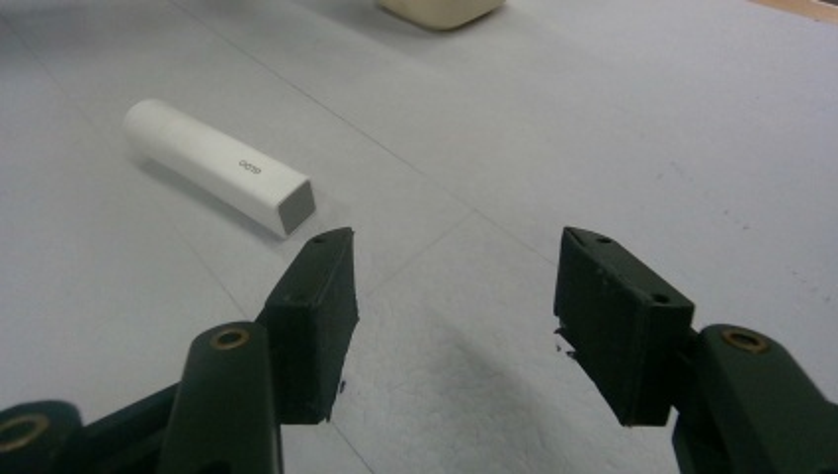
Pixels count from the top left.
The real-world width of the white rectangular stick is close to 0.9 inches.
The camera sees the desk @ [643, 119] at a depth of 8.6 inches.
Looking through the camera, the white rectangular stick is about 6.4 inches away.
